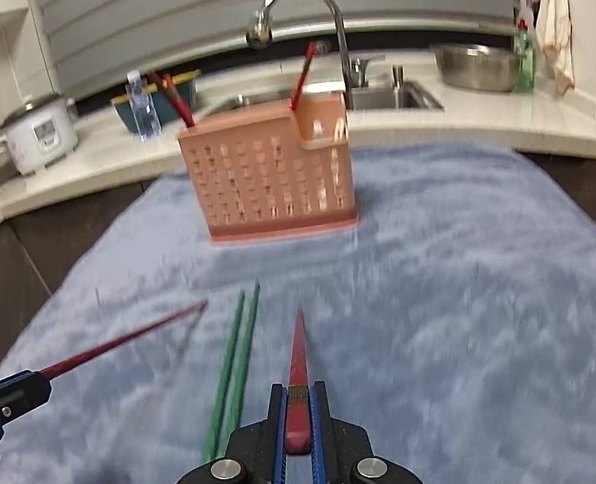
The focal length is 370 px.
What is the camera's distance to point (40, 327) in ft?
1.244

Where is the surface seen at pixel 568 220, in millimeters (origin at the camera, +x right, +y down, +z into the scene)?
(336, -41, 379)

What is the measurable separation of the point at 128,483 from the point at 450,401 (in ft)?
0.763

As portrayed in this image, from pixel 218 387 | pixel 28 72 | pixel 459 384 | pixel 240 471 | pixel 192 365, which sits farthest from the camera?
pixel 28 72

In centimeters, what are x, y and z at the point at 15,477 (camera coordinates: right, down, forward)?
(-24.7, 18.7, 20.3)

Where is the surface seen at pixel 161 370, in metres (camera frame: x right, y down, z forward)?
(-0.116, 0.105, 0.288)

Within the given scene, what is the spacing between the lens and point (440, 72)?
36.21 inches

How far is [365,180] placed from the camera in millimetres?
525

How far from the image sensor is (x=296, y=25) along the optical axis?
3.510ft

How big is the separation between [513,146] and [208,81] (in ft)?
3.269

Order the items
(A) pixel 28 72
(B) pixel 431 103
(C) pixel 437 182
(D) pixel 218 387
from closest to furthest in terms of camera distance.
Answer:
(D) pixel 218 387 < (C) pixel 437 182 < (B) pixel 431 103 < (A) pixel 28 72

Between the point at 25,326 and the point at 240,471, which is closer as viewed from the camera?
the point at 240,471

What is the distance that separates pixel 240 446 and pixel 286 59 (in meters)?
1.284

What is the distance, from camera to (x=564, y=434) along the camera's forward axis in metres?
0.172

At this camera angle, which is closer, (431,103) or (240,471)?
(240,471)

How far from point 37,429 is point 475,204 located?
0.533 meters

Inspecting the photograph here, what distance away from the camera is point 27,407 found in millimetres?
143

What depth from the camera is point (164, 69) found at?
1.210m

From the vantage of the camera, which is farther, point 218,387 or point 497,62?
point 497,62

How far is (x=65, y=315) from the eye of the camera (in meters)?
0.384

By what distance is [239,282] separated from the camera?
374 millimetres

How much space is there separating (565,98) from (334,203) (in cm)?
79.7

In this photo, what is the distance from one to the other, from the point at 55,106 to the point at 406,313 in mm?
1215
